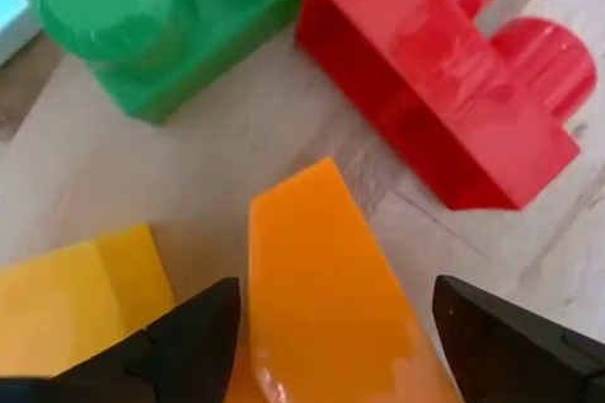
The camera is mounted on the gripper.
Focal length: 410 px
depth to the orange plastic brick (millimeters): 83
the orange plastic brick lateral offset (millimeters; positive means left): 5
